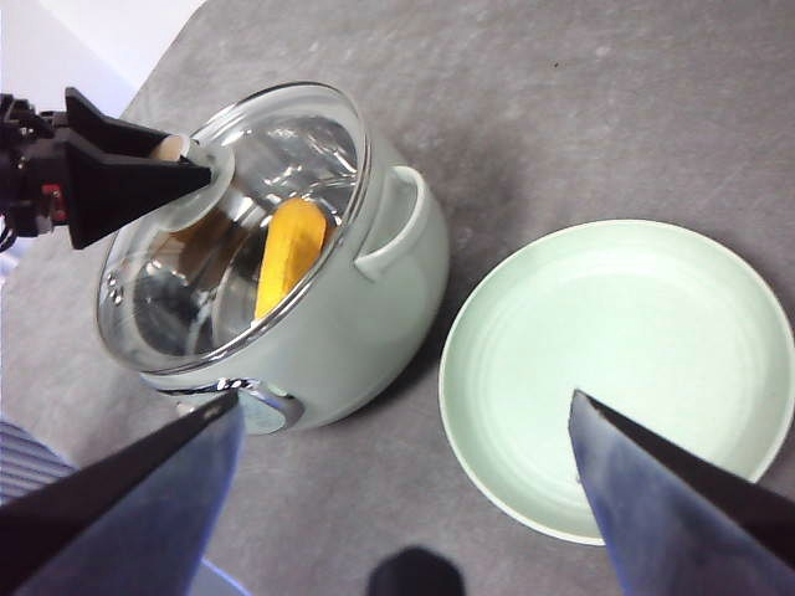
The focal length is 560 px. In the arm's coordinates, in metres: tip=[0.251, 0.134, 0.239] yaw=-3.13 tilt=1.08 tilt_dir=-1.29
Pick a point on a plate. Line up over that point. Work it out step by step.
Plate: pixel (620, 371)
Where the gripper would land: (593, 583)
Gap right in the picture ≈ 0.039 m
Gap up in the picture ≈ 0.112 m
Picture right, in the arm's axes = (cos(yaw), sin(yaw)) = (cos(-3.13), sin(-3.13)) = (-1.000, -0.012)
Picture up, in the arm's axes = (-sin(yaw), cos(yaw)) = (0.012, -1.000)
Move = gap right × picture right + gap up × picture up = 0.039 × (-1.000, -0.012) + 0.112 × (0.012, -1.000) = (-0.038, -0.112) m
Target = tip + move = (0.251, 0.134) + (-0.038, -0.112) = (0.213, 0.022) m
Distance to move = √((-0.038)² + (-0.112)²) = 0.118 m
Lined up to begin with (within 0.02 m)? 0.118 ≥ 0.02, so no
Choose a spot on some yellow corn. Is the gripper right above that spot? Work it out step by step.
Yellow corn: pixel (290, 253)
Where the gripper would land: (593, 583)
Gap right in the picture ≈ -0.169 m
Gap up in the picture ≈ 0.225 m
Picture right, in the arm's axes = (cos(yaw), sin(yaw)) = (cos(-3.13), sin(-3.13)) = (-1.000, -0.012)
Picture up, in the arm's axes = (-sin(yaw), cos(yaw)) = (0.012, -1.000)
Move = gap right × picture right + gap up × picture up = -0.169 × (-1.000, -0.012) + 0.225 × (0.012, -1.000) = (0.172, -0.223) m
Target = tip + move = (0.251, 0.134) + (0.172, -0.223) = (0.423, -0.089) m
Distance to move = √(0.172² + (-0.223)²) = 0.282 m
Lined up (within 0.02 m)? 0.282 ≥ 0.02, so no
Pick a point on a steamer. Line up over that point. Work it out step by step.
Steamer: pixel (372, 312)
Where the gripper would land: (593, 583)
Gap right in the picture ≈ -0.093 m
Gap up in the picture ≈ 0.147 m
Picture right, in the arm's axes = (cos(yaw), sin(yaw)) = (cos(-3.13), sin(-3.13)) = (-1.000, -0.012)
Picture up, in the arm's axes = (-sin(yaw), cos(yaw)) = (0.012, -1.000)
Move = gap right × picture right + gap up × picture up = -0.093 × (-1.000, -0.012) + 0.147 × (0.012, -1.000) = (0.095, -0.146) m
Target = tip + move = (0.251, 0.134) + (0.095, -0.146) = (0.346, -0.012) m
Distance to move = √(0.095² + (-0.146)²) = 0.174 m
Lined up to begin with (within 0.02 m)? 0.174 ≥ 0.02, so no
